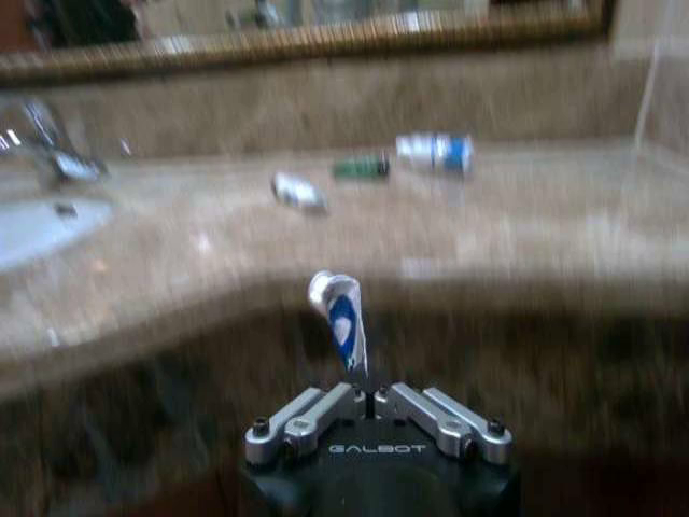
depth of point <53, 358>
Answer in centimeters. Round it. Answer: about 33 centimeters
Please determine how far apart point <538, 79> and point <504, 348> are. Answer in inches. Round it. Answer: about 17 inches
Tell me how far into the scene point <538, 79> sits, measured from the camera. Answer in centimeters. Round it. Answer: about 61 centimeters
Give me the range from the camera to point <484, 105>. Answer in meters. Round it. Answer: about 0.64 meters
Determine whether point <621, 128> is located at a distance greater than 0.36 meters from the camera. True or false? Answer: true
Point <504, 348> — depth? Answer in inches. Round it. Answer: about 15 inches
